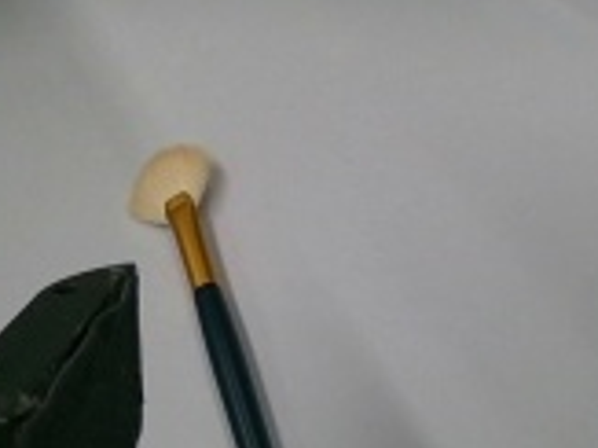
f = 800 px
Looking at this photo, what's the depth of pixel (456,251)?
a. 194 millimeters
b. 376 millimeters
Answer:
a.
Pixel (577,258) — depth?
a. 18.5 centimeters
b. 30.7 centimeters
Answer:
a.
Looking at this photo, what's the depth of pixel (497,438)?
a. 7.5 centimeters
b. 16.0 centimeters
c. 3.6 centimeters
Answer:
b.
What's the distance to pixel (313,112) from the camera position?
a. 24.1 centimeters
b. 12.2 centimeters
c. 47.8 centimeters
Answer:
a.
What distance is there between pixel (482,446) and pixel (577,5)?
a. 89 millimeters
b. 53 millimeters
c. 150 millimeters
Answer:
c.
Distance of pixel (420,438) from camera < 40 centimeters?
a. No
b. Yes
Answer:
b.
